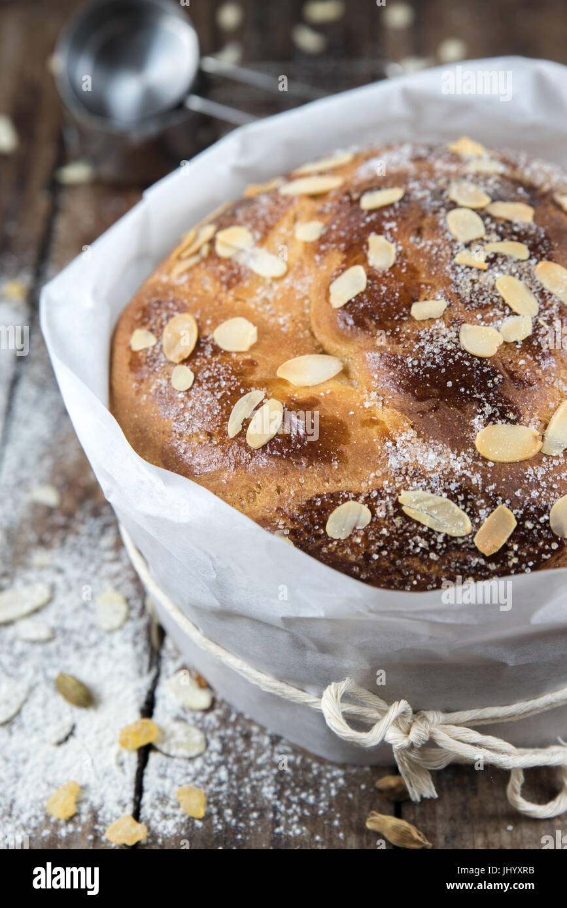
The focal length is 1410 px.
the sliced almond at pixel 435,512 camera depth:
31.4 centimeters.
the dried cardamom pod at pixel 397,831 camera depth:
34.7 centimeters.
the dried cardamom pod at pixel 397,831 maximum length:
1.7 centimeters.
the sliced almond at pixel 435,512 major axis length:
1.8 centimeters.
gripper opening for the dried cardamom pod at pixel 397,831:
0.6 centimeters.
